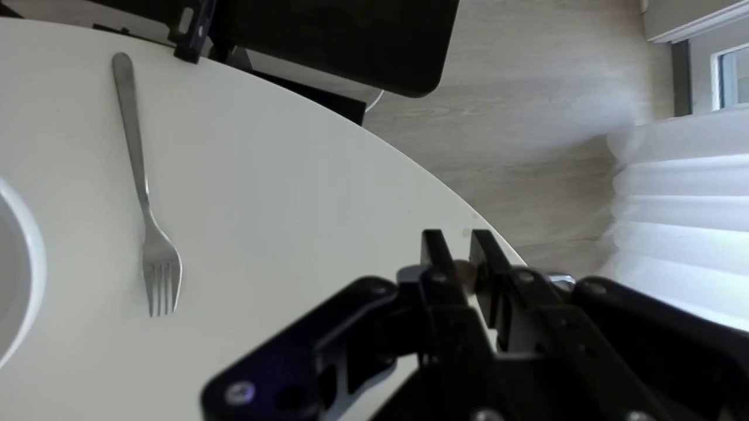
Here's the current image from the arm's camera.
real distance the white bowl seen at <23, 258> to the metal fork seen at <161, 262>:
8.3 centimeters.
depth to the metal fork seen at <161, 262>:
32.7 centimeters.
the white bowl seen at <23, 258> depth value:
26.5 centimeters.
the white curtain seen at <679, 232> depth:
109.7 centimeters.
